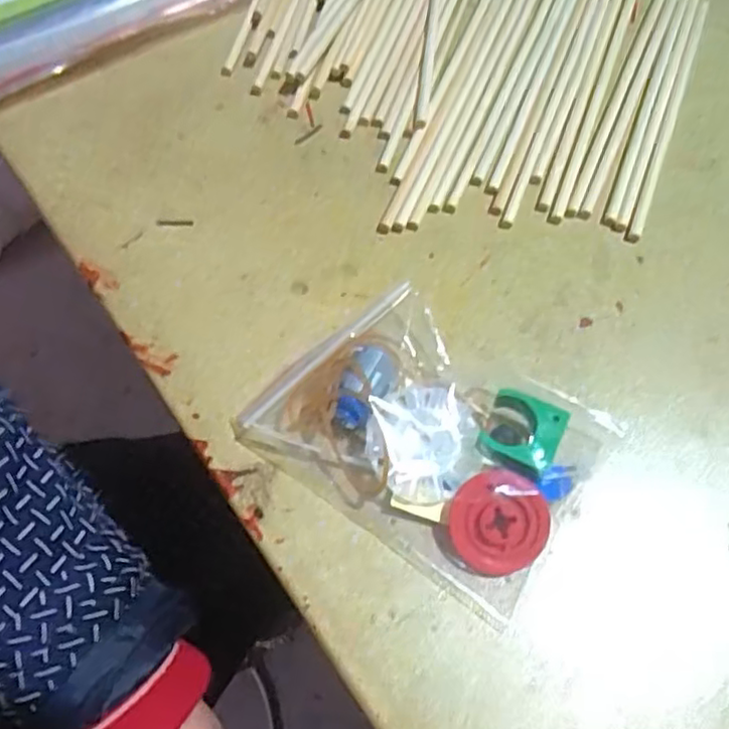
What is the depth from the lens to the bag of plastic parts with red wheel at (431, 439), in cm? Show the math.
Edges: (287, 366), (545, 555)
Physical size parallel to the image plane: about 11.2 cm
Apparent size = sqrt((545 - 287)^2 + (555 - 366)^2) = 320 px
Focal length: about 670 px
Depth = focal length * physical size / apparent size = 670 * 11.2 / 320 = 23.4 cm
